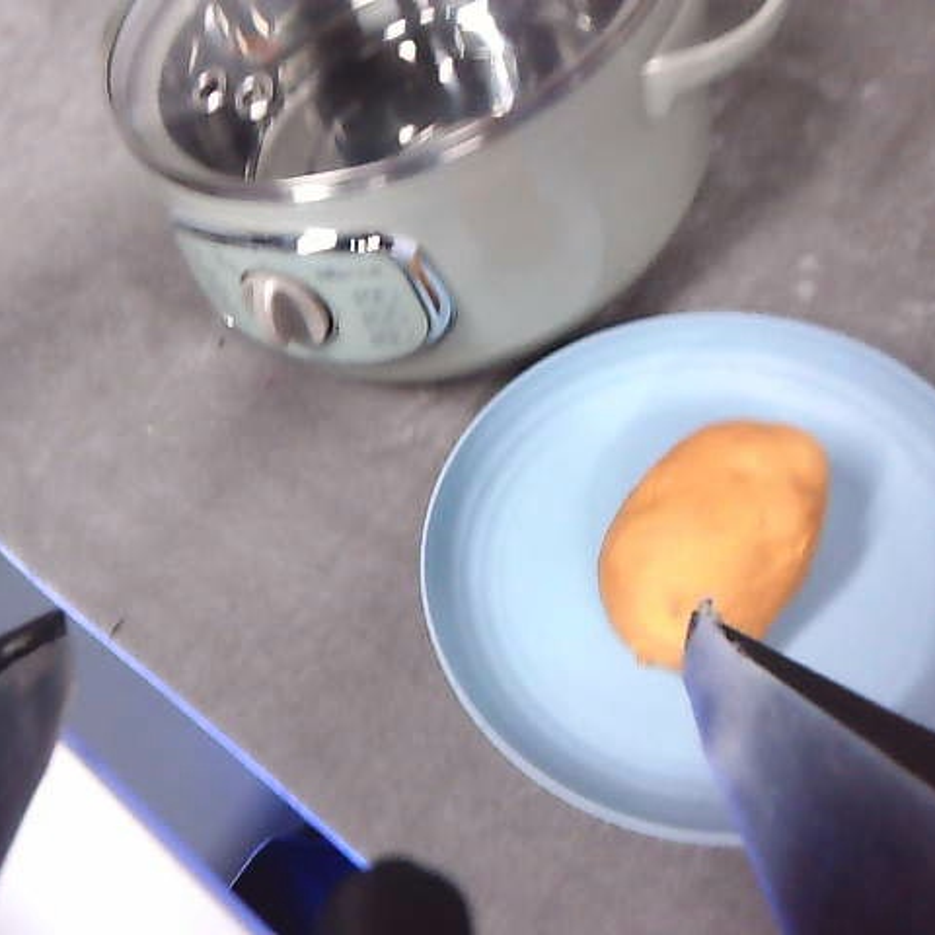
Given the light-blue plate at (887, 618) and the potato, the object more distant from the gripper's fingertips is the light-blue plate.
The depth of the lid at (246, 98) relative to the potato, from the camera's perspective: farther.
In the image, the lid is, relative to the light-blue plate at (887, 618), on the left.
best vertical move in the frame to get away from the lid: down
